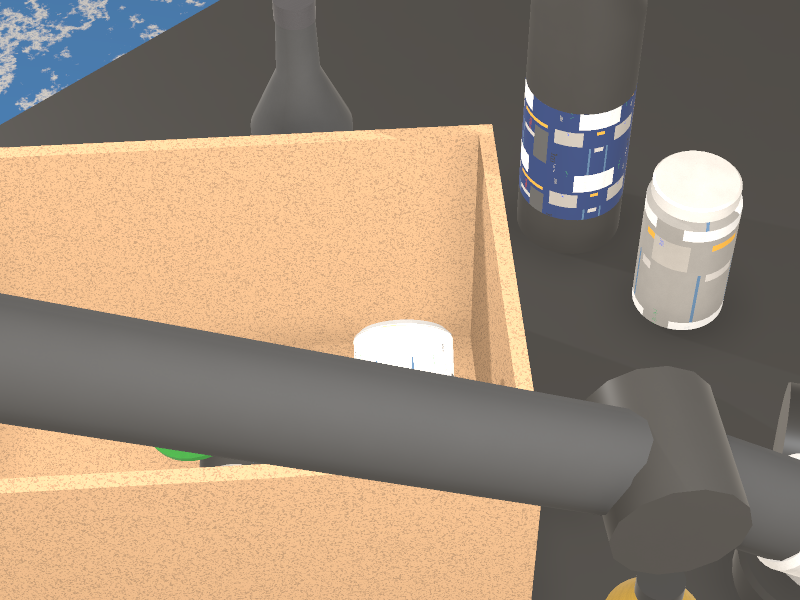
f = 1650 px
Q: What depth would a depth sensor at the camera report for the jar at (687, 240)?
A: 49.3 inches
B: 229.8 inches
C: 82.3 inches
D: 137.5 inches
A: A
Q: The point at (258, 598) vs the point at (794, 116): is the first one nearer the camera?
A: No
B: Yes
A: B
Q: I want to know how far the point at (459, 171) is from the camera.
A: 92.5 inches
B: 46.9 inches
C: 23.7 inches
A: B
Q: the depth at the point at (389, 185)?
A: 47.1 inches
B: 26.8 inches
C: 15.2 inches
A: A
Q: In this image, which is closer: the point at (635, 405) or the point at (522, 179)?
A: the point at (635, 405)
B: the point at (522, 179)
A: A
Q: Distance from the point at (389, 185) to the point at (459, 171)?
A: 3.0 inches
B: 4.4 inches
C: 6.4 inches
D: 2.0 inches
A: D
